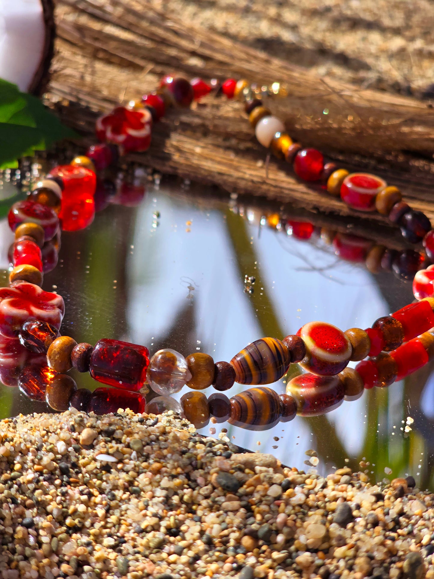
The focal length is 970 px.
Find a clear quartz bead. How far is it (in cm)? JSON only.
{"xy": [168, 372], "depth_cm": 22.6}
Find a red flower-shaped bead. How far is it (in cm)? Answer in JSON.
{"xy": [126, 129], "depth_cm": 32.3}
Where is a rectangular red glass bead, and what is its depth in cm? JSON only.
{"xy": [119, 364], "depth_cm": 22.3}
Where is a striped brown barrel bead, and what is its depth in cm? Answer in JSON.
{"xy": [261, 362], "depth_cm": 22.8}
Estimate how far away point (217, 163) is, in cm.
32.2
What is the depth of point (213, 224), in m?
0.300
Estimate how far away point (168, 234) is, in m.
0.294
